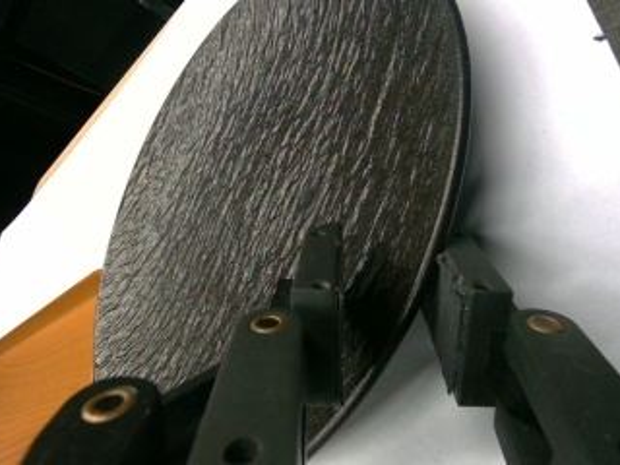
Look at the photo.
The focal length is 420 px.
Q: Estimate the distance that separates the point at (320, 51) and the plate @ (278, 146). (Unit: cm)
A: 3.8
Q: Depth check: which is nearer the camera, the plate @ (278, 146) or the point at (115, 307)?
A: plate @ (278, 146)
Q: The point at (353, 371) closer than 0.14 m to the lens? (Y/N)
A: Y
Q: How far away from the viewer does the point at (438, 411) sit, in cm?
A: 9.6
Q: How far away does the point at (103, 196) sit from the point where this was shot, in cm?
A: 35.7
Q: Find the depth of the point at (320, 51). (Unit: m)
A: 0.153
